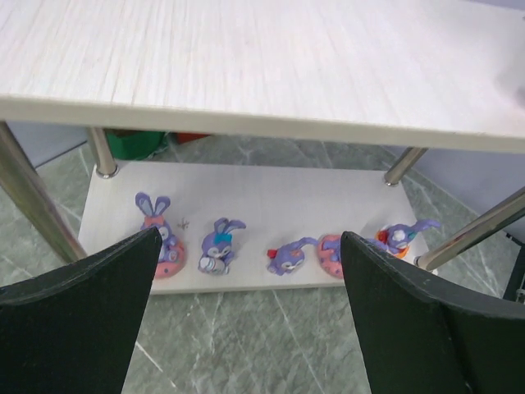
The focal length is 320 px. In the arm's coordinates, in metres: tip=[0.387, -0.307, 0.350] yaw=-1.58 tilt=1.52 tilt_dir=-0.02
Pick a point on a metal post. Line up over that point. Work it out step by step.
Metal post: pixel (20, 180)
Where the gripper would land: (210, 363)
Error right in the picture ~ -0.150 m
Error up in the picture ~ 0.062 m
Picture right, in the arm's axes = (cos(yaw), sin(yaw)) = (cos(-1.58), sin(-1.58)) = (-0.009, -1.000)
Picture up, in the arm's axes = (-sin(yaw), cos(yaw)) = (1.000, -0.009)
Move = error right * picture right + error up * picture up = -0.150 * (-0.009, -1.000) + 0.062 * (1.000, -0.009) = (0.063, 0.149) m
New position = tip + move = (0.387, -0.307) + (0.063, 0.149) = (0.450, -0.158) m
Distance to move = sqrt(0.063**2 + 0.149**2) = 0.162 m
Lined up before moving (within 0.02 m)? 0.162 >= 0.02, so no
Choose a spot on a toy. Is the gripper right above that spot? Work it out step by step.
Toy: pixel (217, 256)
Where the gripper would land: (210, 363)
Error right in the picture ~ -0.008 m, after correcting for the viewing angle (in raw pixels, the point is right of the landing spot)
Error up in the picture ~ 0.100 m
Picture right, in the arm's axes = (cos(yaw), sin(yaw)) = (cos(-1.58), sin(-1.58)) = (-0.009, -1.000)
Picture up, in the arm's axes = (-sin(yaw), cos(yaw)) = (1.000, -0.009)
Move = error right * picture right + error up * picture up = -0.008 * (-0.009, -1.000) + 0.100 * (1.000, -0.009) = (0.100, 0.007) m
New position = tip + move = (0.387, -0.307) + (0.100, 0.007) = (0.487, -0.300) m
Distance to move = sqrt(0.100**2 + 0.007**2) = 0.100 m
Lined up (within 0.02 m)? 0.100 >= 0.02, so no
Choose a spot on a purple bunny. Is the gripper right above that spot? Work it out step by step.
Purple bunny: pixel (287, 258)
Where the gripper would land: (210, 363)
Error right in the picture ~ 0.075 m
Error up in the picture ~ 0.101 m
Picture right, in the arm's axes = (cos(yaw), sin(yaw)) = (cos(-1.58), sin(-1.58)) = (-0.009, -1.000)
Picture up, in the arm's axes = (-sin(yaw), cos(yaw)) = (1.000, -0.009)
Move = error right * picture right + error up * picture up = 0.075 * (-0.009, -1.000) + 0.101 * (1.000, -0.009) = (0.100, -0.076) m
New position = tip + move = (0.387, -0.307) + (0.100, -0.076) = (0.487, -0.383) m
Distance to move = sqrt(0.100**2 + (-0.076)**2) = 0.126 m
Lined up (within 0.02 m)? 0.126 >= 0.02, so no
